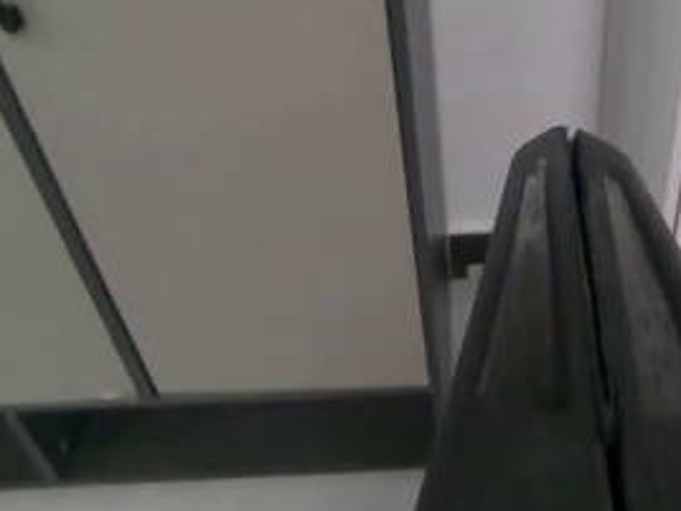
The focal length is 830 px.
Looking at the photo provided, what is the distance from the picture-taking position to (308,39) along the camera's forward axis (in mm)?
494

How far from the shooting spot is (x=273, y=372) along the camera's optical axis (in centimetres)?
71.1

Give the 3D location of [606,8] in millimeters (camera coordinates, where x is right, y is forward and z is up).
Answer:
(240, 717, 225)

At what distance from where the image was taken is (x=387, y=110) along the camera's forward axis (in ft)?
1.718

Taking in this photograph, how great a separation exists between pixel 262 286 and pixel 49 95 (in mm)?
197

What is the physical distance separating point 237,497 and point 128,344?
0.210 metres

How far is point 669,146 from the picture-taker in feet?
1.730

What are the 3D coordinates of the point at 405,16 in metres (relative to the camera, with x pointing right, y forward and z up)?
(0.038, 0.478, 0.139)

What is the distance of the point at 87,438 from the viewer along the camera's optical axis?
0.863 m

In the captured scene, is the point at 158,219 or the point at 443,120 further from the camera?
the point at 443,120

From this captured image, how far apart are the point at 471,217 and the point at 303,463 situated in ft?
1.022

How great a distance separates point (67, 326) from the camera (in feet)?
2.255

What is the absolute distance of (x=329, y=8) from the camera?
480 millimetres

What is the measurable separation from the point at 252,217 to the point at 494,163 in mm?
357

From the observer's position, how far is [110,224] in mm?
611

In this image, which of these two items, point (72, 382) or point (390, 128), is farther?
point (72, 382)

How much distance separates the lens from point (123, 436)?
0.861 meters

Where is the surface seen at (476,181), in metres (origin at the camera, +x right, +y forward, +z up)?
(0.147, 0.883, 0.079)

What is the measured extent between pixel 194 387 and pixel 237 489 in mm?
145

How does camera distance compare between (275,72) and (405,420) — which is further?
(405,420)

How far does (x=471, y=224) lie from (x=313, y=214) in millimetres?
371
